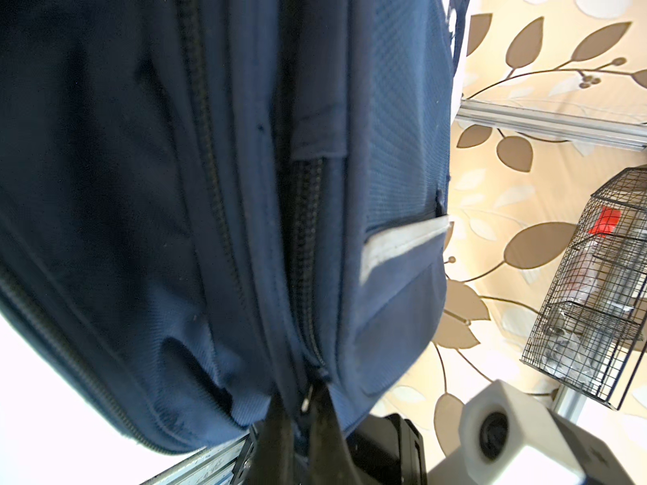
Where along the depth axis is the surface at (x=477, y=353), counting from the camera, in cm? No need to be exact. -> 64 cm
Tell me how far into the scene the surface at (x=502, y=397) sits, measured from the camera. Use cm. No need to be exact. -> 13 cm
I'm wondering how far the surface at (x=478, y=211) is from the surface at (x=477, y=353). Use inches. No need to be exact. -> 12 in
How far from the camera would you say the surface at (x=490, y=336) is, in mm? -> 633 mm
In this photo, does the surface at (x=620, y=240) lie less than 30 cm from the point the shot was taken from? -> No
